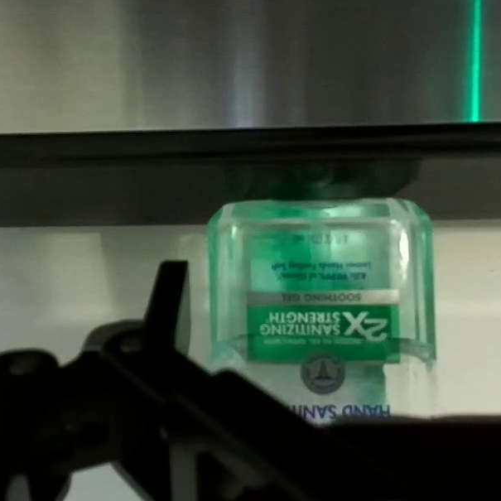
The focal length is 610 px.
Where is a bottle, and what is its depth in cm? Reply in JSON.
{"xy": [321, 266], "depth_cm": 18.6}
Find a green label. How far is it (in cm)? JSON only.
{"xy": [339, 324], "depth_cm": 18.1}
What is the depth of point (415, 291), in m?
0.19
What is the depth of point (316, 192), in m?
0.20
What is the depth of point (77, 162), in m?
0.18
